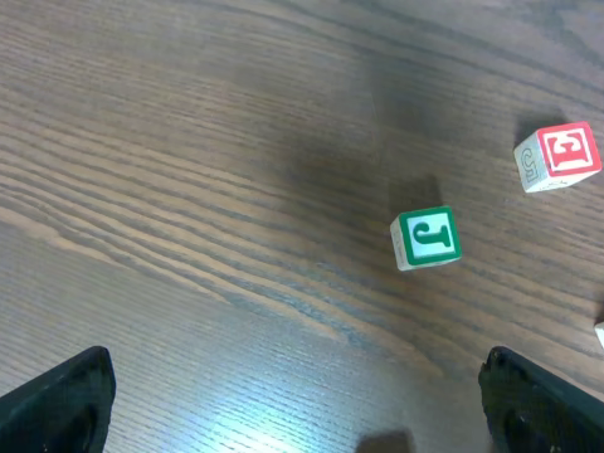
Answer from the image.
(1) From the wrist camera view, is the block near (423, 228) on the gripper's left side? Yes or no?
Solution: no
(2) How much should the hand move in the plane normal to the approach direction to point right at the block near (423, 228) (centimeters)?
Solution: Move the gripper 7.3 cm to the right and 2.8 cm down.
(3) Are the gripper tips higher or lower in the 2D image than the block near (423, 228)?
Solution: The gripper tips are lower in the 2D image.
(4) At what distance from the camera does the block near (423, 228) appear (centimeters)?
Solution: Somewhere near 22.7 cm.
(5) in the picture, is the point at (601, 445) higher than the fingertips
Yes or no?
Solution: No.
